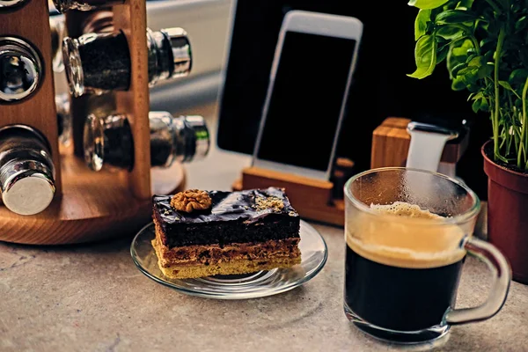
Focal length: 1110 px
Depth-wise, of the wooden phone stand at (304, 191) and the clear glass coffee mug at (413, 253), the nearer is the clear glass coffee mug.
The width of the clear glass coffee mug at (413, 253) is 111 mm.
The actual length of the smartphone at (307, 92) is close to 130 mm.
